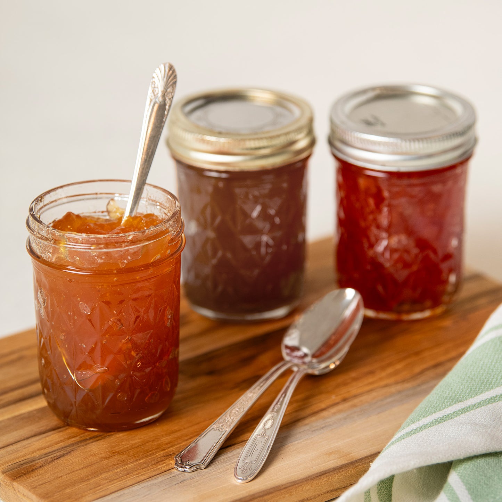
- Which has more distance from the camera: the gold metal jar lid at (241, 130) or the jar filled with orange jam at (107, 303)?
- the gold metal jar lid
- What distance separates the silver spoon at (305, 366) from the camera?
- 21.9 in
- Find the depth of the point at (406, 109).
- 23.8 in
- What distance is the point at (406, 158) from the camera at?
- 22.2 in
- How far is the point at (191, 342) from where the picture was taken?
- 23.1 in
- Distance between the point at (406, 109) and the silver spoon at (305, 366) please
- 6.0 in
